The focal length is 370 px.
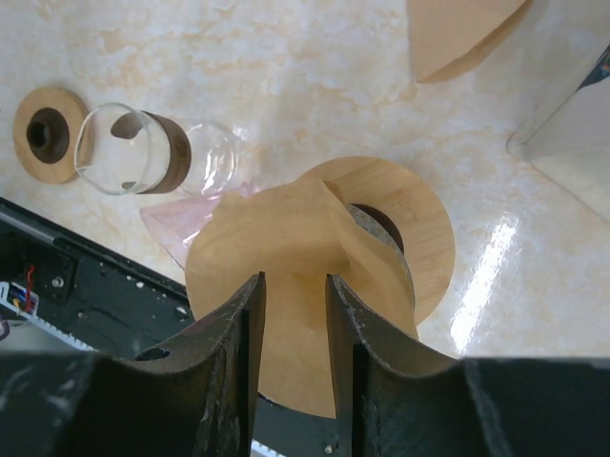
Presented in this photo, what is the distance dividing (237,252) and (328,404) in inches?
3.18

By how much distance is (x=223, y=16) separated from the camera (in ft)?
1.301

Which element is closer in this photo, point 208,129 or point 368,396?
point 368,396

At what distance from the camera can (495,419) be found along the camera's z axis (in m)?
0.031

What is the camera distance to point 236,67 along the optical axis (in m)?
0.398

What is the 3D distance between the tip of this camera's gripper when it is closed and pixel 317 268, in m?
0.060

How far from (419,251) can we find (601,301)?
0.221 metres

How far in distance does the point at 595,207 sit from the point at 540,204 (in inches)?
1.59

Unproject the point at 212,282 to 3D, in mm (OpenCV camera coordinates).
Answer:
(-46, 25, 186)

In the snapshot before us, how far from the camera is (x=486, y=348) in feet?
1.169

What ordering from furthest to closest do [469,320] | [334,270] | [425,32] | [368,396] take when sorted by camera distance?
[469,320] > [425,32] > [334,270] > [368,396]

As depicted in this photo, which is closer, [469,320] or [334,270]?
[334,270]

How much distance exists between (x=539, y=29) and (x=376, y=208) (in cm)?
24.0

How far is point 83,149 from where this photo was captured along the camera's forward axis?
0.308 metres

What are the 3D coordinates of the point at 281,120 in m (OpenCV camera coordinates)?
(-0.024, -0.116, 0.390)

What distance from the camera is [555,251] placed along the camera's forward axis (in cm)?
33.1

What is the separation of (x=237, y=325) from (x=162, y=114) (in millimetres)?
400

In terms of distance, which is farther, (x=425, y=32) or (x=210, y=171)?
(x=210, y=171)

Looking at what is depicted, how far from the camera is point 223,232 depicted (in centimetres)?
17.1

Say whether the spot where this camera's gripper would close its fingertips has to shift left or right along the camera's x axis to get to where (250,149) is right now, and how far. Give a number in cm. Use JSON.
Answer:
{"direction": "left", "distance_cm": 5.5}

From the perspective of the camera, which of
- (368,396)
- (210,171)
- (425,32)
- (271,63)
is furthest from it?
(210,171)

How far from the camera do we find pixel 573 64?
0.313 meters

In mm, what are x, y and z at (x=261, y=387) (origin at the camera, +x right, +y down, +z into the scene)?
(-20, 72, 172)

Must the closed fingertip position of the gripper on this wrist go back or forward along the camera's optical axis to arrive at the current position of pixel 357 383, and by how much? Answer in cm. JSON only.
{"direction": "back", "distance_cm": 7.6}

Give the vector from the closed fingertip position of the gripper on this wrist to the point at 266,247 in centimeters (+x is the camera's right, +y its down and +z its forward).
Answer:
(-1.5, -1.3, 3.2)

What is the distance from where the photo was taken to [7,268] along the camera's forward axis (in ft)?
1.584

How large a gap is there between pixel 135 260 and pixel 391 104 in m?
0.348
